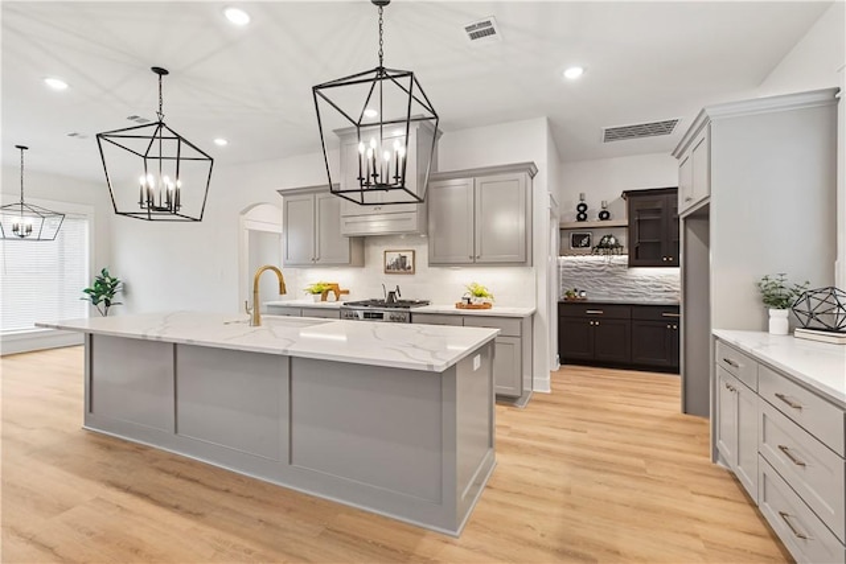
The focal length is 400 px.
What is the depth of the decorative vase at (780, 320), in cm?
239.6
